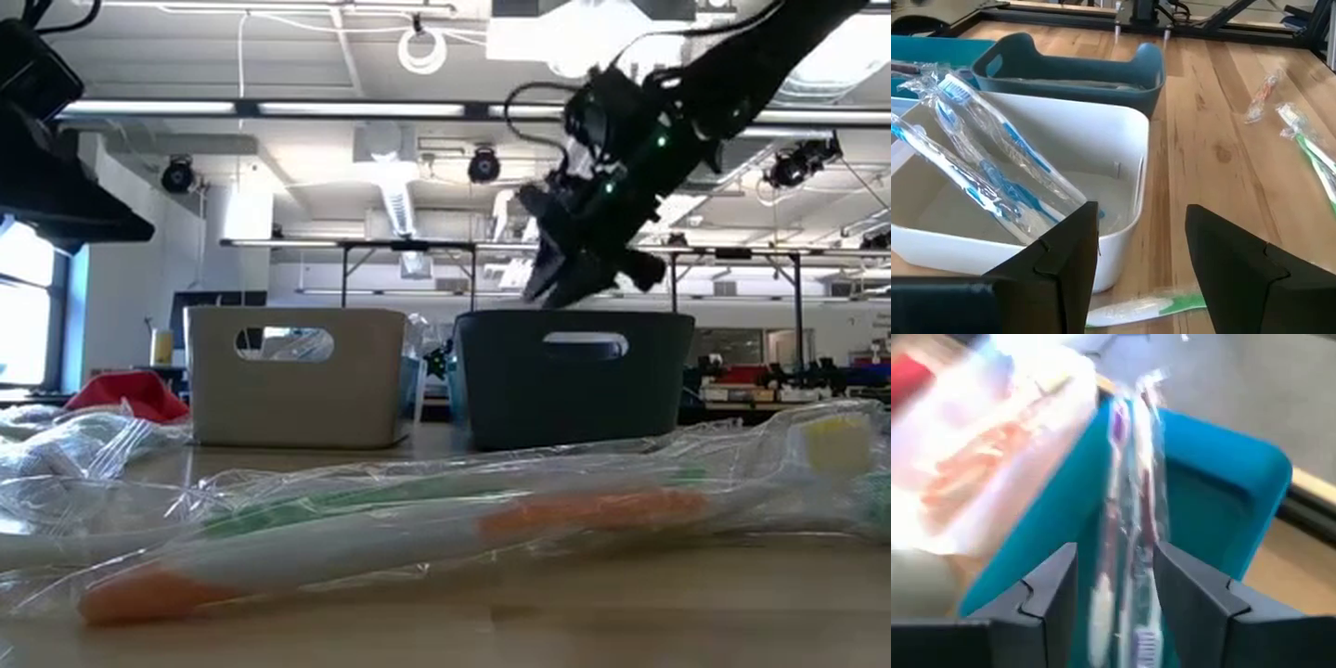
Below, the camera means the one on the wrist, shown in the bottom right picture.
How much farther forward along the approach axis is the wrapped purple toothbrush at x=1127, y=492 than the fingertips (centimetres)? It's 9.3cm.
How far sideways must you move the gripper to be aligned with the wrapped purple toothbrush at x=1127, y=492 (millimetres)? About 13mm to the right.
